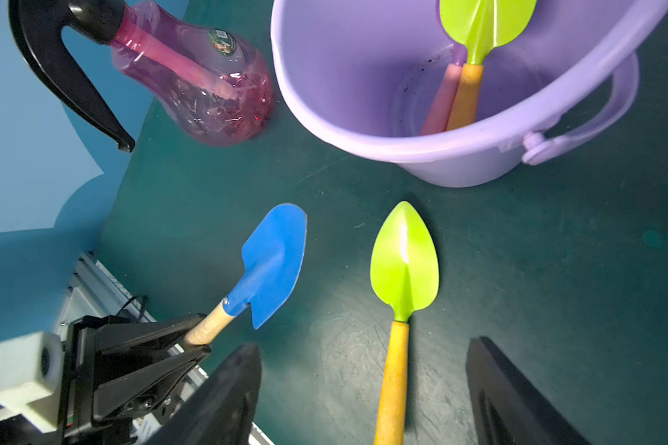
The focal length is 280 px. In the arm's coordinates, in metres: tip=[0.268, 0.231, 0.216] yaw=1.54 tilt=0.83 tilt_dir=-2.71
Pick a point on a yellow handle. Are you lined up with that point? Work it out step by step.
Yellow handle: pixel (393, 391)
Going straight down, the gripper lands at: (449, 313)
Gap right in the image ≈ -0.051 m
Gap up in the image ≈ -0.064 m
Image right, in the arm's axes = (cos(yaw), sin(yaw)) = (cos(1.54), sin(1.54)) = (0.031, 1.000)
Image up, in the arm's axes = (-sin(yaw), cos(yaw)) = (-1.000, 0.031)
Move = gap right * image right + gap up * image up = -0.051 * (0.031, 1.000) + (-0.064) * (-1.000, 0.031) = (0.062, -0.053) m
New position = tip + move = (0.268, 0.231) + (0.062, -0.053) = (0.330, 0.178) m
Distance to move = sqrt(0.062^2 + (-0.053)^2) = 0.082 m
Lined up (within 0.02 m)? 0.082 >= 0.02, so no
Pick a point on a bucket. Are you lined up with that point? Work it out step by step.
Bucket: pixel (359, 40)
Going straight down, the gripper lands at: (449, 313)
Gap right in the image ≈ -0.047 m
Gap up in the image ≈ 0.227 m
Image right, in the arm's axes = (cos(yaw), sin(yaw)) = (cos(1.54), sin(1.54)) = (0.031, 1.000)
Image up, in the arm's axes = (-sin(yaw), cos(yaw)) = (-1.000, 0.031)
Move = gap right * image right + gap up * image up = -0.047 * (0.031, 1.000) + 0.227 * (-1.000, 0.031) = (-0.228, -0.040) m
New position = tip + move = (0.268, 0.231) + (-0.228, -0.040) = (0.040, 0.191) m
Distance to move = sqrt((-0.228)^2 + (-0.040)^2) = 0.231 m
Lined up (within 0.02 m)? 0.231 >= 0.02, so no
